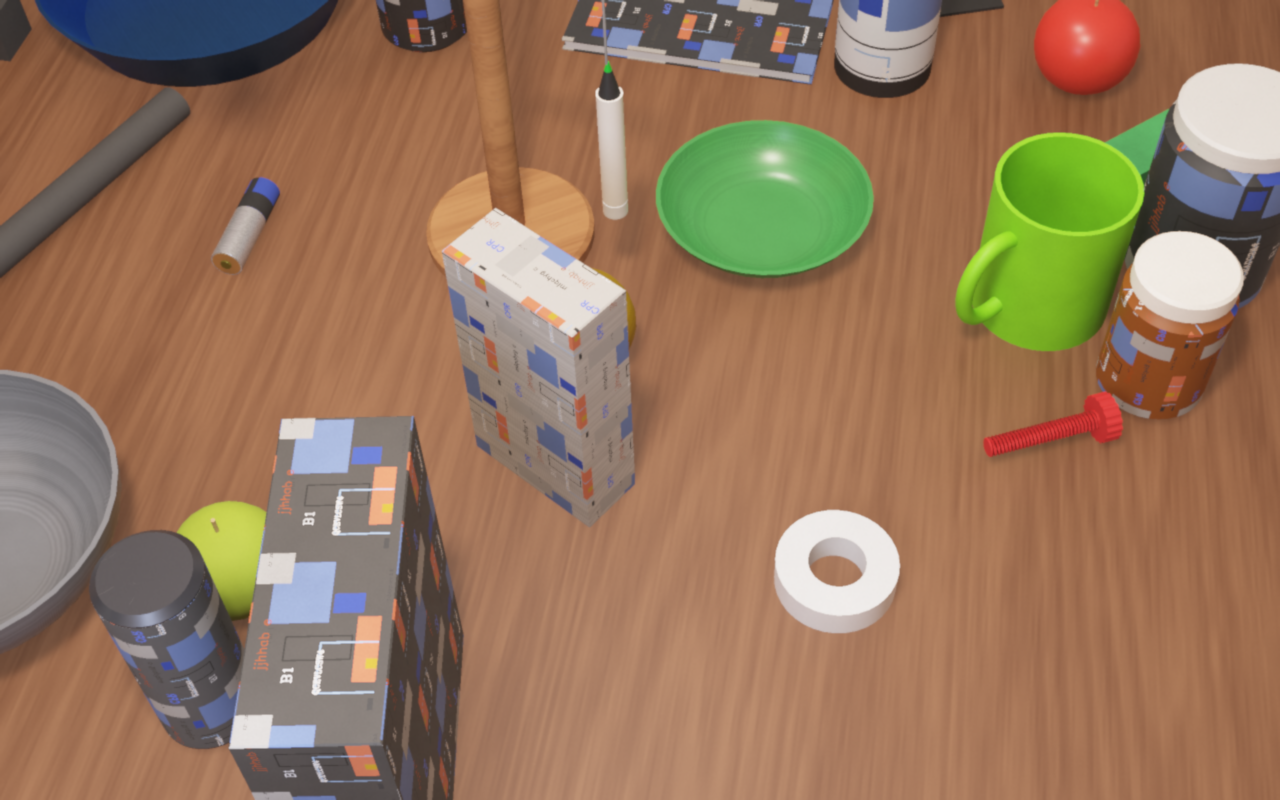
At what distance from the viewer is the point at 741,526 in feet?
2.97

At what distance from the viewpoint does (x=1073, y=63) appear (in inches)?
42.43

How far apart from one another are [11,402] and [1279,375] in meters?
0.75

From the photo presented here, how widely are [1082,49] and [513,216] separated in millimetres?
400

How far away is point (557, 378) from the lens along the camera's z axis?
32.01 inches

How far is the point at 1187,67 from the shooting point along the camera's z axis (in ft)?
3.72

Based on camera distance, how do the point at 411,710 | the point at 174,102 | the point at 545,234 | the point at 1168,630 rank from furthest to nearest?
the point at 174,102
the point at 545,234
the point at 1168,630
the point at 411,710

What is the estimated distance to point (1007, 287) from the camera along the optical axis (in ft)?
3.12

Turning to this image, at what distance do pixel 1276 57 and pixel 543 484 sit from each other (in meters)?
0.63

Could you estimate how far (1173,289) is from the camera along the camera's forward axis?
0.87m

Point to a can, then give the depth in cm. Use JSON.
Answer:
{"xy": [172, 633], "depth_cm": 73.7}

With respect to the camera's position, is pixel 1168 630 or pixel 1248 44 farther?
pixel 1248 44

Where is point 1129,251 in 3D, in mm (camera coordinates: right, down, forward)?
(308, -93, 1003)

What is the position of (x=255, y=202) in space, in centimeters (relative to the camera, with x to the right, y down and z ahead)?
(-25.2, -13.0, 104.6)

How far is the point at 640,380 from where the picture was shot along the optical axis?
972 millimetres

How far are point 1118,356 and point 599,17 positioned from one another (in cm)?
47.1

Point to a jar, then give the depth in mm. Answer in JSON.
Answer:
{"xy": [1219, 169], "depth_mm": 901}

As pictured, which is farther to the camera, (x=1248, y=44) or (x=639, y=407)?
(x=1248, y=44)

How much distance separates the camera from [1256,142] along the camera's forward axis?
892 millimetres
